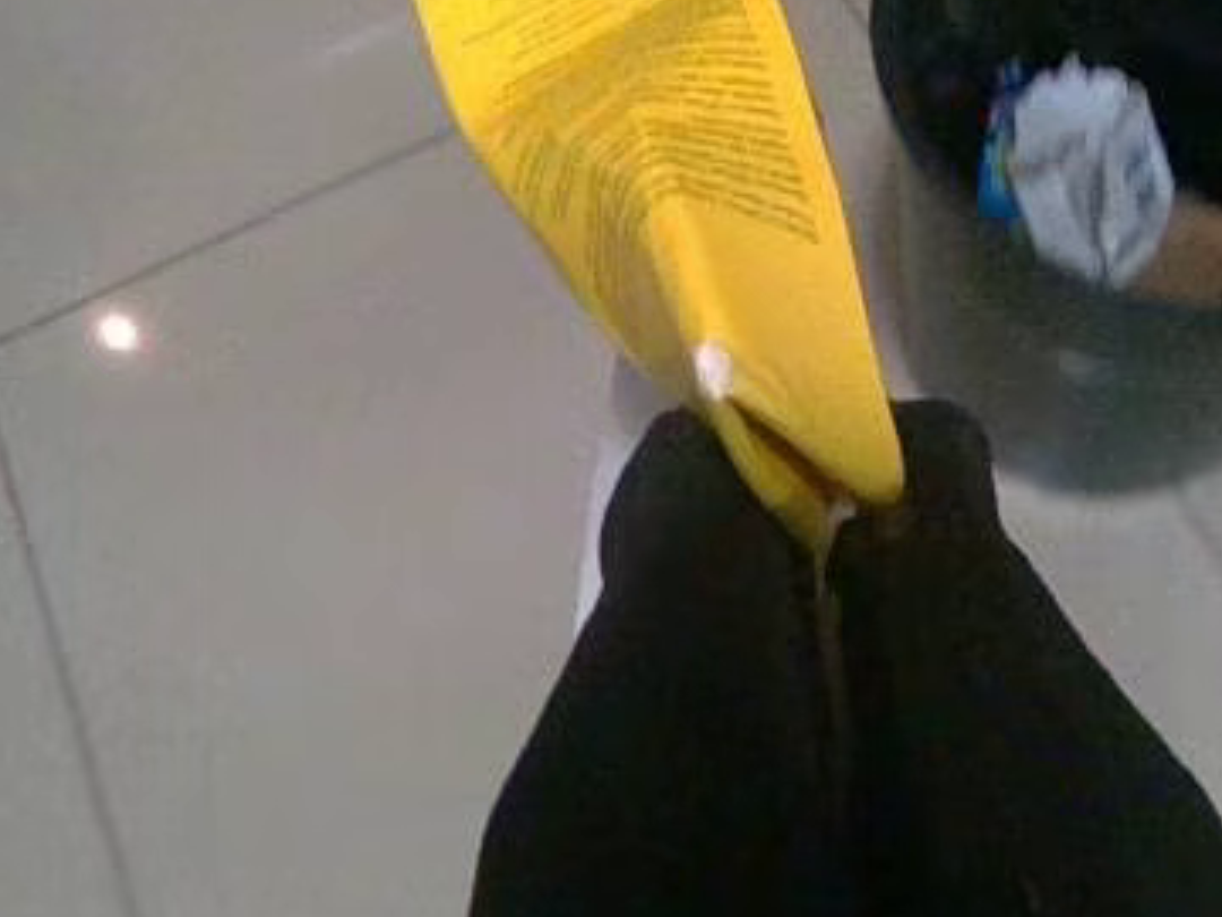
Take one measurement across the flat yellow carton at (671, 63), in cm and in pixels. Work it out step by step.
Physical span ~ 3.0 cm
Endpoints: (470, 150), (785, 15)
Apparent span = sqrt((785 - 470)**2 + (150 - 15)**2) = 343 px
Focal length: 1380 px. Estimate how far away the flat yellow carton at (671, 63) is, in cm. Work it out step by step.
Distance = focal length * physical span / apparent span = 1380 * 3.0 / 343 = 12.1 cm
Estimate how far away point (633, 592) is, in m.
0.07
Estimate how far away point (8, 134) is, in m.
0.84
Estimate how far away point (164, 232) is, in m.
0.81
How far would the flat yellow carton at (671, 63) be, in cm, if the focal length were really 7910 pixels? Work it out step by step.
Distance = focal length * physical span / apparent span = 7910 * 3.0 / 343 = 69.2 cm
